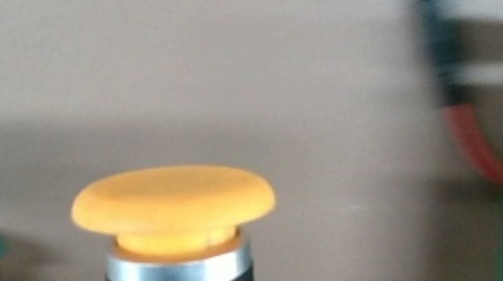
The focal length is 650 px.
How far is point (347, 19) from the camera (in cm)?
22.2
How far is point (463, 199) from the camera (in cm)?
23.6
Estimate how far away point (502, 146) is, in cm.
23.0
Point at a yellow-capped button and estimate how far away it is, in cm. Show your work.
Position in the image: (165, 213)
Edges: (72, 214), (267, 214)
Span in the image = 267 - 72 = 195 px
Real span ≈ 3.6 cm
Depth = focal length · real span / span in the image = 650 · 3.6 / 195 = 12.0 cm
